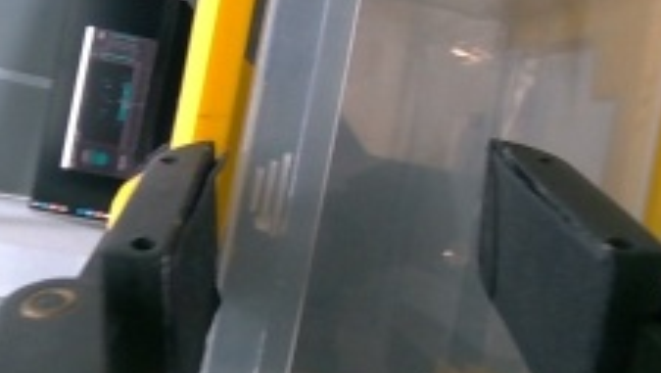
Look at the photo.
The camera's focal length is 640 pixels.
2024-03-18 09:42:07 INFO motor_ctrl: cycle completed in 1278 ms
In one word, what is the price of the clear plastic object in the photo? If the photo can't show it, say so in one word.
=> Unknown
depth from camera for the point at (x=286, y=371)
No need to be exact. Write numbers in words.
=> nine centimetres
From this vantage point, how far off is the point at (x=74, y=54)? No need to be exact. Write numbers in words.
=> one hundred forty-four centimetres
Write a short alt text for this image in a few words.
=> Dark gripper fingers near clear plastic
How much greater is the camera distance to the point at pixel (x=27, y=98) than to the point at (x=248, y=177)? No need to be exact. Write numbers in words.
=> one hundred fifty-five centimetres
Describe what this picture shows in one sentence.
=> Two dark gripper fingers are on either side of a clear plastic surface, with yellow parts and a lit screen in the background.
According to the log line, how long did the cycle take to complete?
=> The cycle took 1278 ms.
